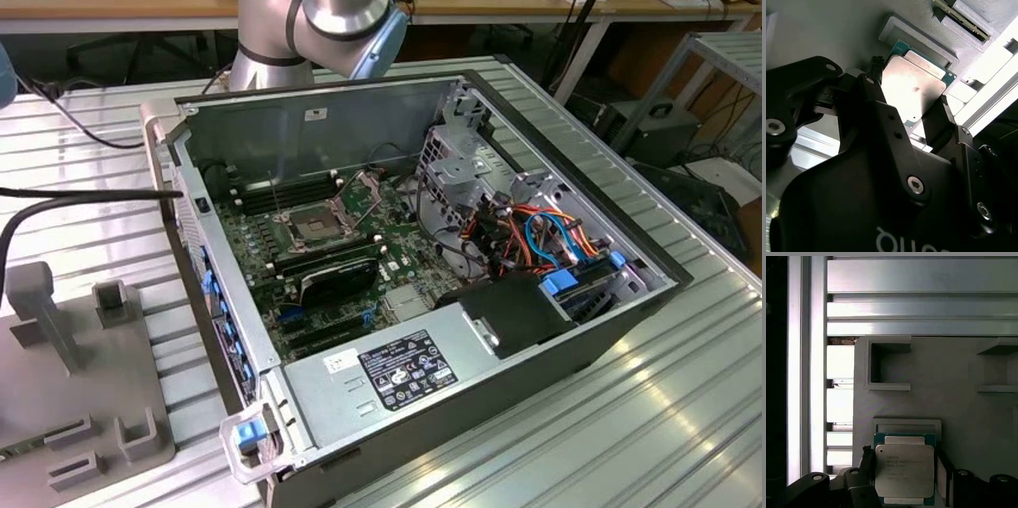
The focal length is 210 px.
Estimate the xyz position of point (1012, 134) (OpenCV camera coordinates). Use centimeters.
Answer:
(75.1, 5.1, 129.7)

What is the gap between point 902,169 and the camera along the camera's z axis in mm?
69

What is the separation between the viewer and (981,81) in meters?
0.181

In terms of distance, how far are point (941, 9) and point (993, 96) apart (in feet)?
0.324

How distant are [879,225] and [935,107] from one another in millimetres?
106

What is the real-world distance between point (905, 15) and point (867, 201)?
0.126 m

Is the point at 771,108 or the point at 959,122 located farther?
the point at 959,122

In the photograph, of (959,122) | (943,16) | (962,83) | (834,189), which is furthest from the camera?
(959,122)

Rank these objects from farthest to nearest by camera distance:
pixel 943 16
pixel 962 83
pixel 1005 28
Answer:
1. pixel 962 83
2. pixel 1005 28
3. pixel 943 16

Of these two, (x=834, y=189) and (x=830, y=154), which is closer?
(x=834, y=189)

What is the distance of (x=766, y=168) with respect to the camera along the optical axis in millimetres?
63

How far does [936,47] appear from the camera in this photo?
144mm

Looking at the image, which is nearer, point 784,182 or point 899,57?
point 784,182

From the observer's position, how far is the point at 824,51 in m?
0.158

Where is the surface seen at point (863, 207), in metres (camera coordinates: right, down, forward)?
(-0.008, 0.025, 0.063)

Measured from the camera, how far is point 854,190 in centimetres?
6.6

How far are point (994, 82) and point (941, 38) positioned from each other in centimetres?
6.8

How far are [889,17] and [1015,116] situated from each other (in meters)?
1.276

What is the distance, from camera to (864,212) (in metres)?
0.062

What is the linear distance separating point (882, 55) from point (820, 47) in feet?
0.154

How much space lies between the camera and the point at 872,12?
5.51 inches

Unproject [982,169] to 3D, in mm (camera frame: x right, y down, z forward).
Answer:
(43, 21, 98)

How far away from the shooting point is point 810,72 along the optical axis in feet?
0.313
